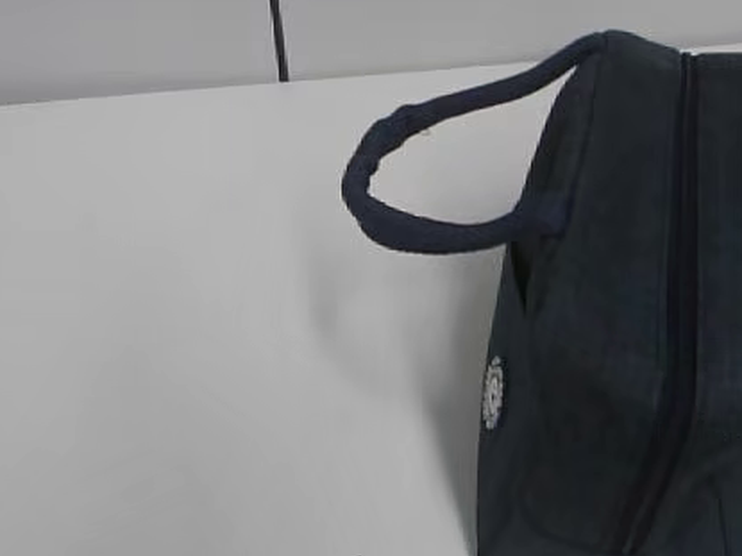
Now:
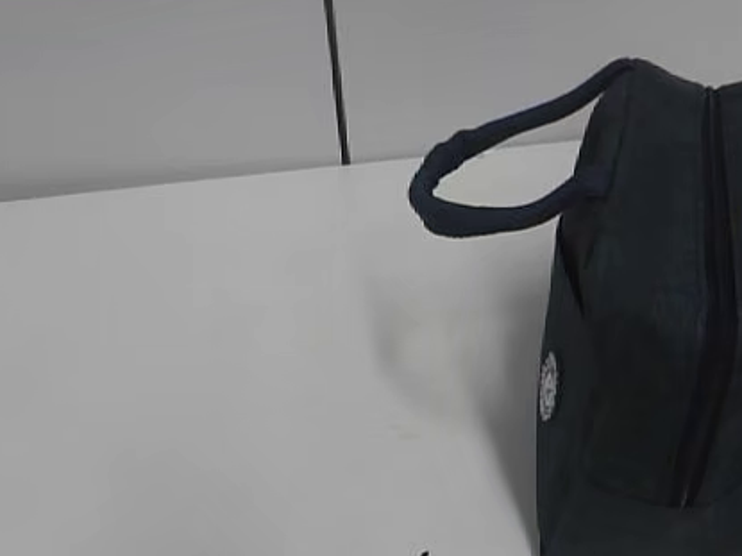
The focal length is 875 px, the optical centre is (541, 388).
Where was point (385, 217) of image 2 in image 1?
[324, 154]
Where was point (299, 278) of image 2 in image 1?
[227, 226]
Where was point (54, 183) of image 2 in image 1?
out of view
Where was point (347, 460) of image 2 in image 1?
[278, 445]
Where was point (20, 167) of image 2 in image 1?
out of view
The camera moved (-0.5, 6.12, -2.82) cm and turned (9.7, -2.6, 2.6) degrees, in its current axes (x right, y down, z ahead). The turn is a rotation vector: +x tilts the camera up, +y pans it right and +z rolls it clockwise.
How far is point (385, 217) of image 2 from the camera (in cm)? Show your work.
In image 1: (324, 154)
Lens distortion: small
Corrected for the turn = (324, 154) rotated by (-9.7, 2.6, -2.6) degrees = (365, 317)
Shift in y = 317 - 217 = 100 px
Pixels from centre = 317 - 388 = -71 px
Depth = (focal length * move down - pixels from centre * move ahead) / shift = (875 * 6.12 - (-71) * (-2.82)) / 100 = (5355 - 200.22) / 100 = 5154.78 / 100 = 51.5 cm
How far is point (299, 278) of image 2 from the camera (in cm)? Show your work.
In image 1: (227, 226)
Lens distortion: small
Corrected for the turn = (227, 226) rotated by (-9.7, 2.6, -2.6) degrees = (272, 390)
Shift in y = 390 - 278 = 112 px
Pixels from centre = 390 - 388 = 2 px
Depth = (focal length * move down - pixels from centre * move ahead) / shift = (875 * 6.12 - 2 * (-2.82)) / 112 = (5355 - (-5.64)) / 112 = 5360.64 / 112 = 47.9 cm
